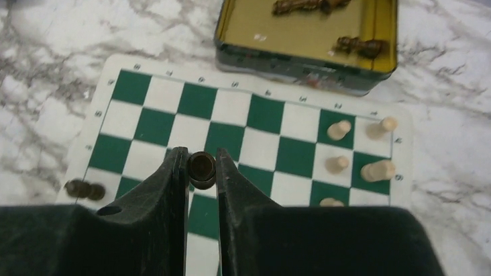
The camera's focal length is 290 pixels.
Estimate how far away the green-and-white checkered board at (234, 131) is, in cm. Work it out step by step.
Physical span ≈ 34.1 cm
Endpoints: (82, 131), (411, 131)
Span in pixels = 411 - 82 = 329 px
Distance = focal length * physical span / span in pixels = 290 * 34.1 / 329 = 30.1 cm
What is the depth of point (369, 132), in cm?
29.5
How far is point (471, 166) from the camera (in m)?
0.283
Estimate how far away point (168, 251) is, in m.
0.074
